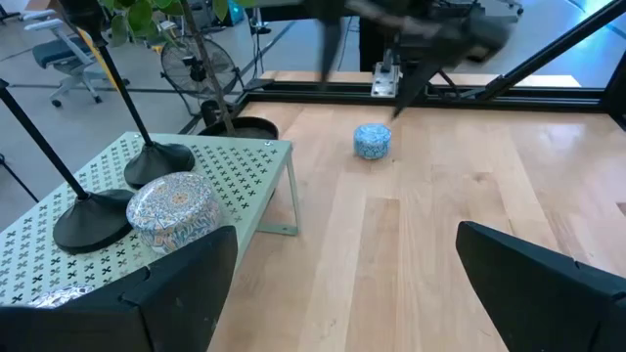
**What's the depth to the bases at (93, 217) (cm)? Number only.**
25.2

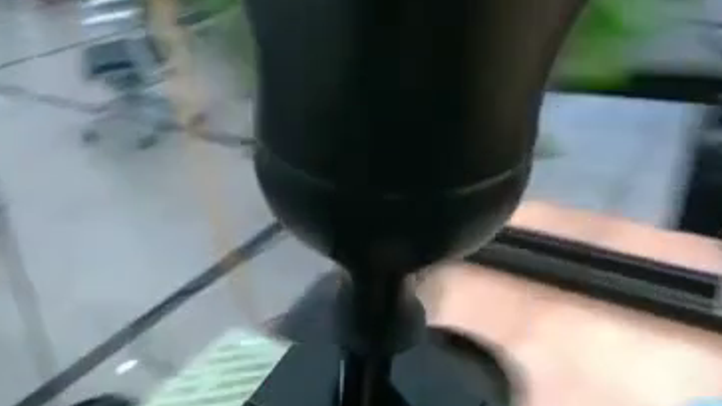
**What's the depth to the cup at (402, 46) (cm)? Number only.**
5.9

